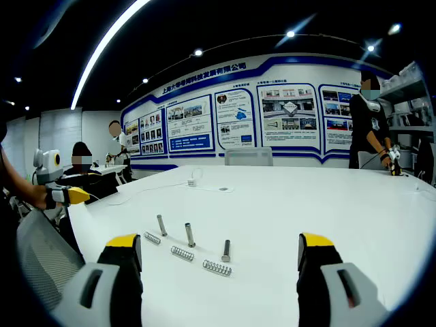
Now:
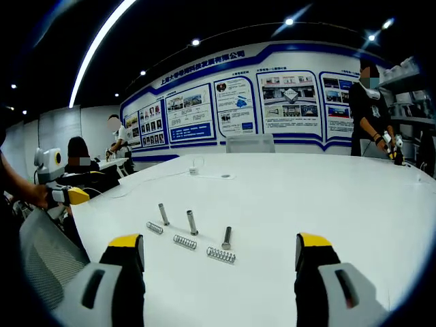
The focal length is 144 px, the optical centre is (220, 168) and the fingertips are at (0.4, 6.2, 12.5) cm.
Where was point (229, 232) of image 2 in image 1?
[228, 245]
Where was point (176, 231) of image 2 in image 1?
[173, 242]
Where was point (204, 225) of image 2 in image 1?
[201, 238]
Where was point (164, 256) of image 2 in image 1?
[161, 266]
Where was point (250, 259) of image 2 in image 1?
[248, 272]
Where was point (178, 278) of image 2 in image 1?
[175, 289]
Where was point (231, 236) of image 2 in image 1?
[230, 248]
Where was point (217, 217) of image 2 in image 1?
[215, 230]
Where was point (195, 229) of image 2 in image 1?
[192, 241]
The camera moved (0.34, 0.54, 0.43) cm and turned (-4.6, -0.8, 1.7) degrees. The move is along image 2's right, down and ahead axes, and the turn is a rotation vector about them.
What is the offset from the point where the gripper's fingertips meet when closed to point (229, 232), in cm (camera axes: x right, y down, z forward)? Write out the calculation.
Match in image 1: (228, 245)
Lens distortion: small
Without the rotation = (228, 245) rotated by (4.6, 0.8, -1.7) degrees = (232, 230)
Disparity in x = 232 - 229 = 3 px, too small to triangulate
Depth ~ 26.9 cm
Right of the camera ~ 1.8 cm
Down from the camera ~ 12.9 cm
Offset = (right, down, depth) - fingertips = (1.8, 12.9, 26.9) - (0.4, 6.2, 12.5) = (1.4, 6.7, 14.4) cm
If I closed now, would that point be between the fingertips? no
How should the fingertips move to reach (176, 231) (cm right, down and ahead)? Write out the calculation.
Match in image 1: (173, 242)
Lens distortion: too large to triangulate
Depth ~ 29.8 cm
Right of the camera ~ -10.3 cm
Down from the camera ~ 14.4 cm
Offset = (right, down, depth) - fingertips = (-10.3, 14.4, 29.8) - (0.4, 6.2, 12.5) = (-10.7, 8.2, 17.3) cm
If I closed now, would that point be between the fingertips? no
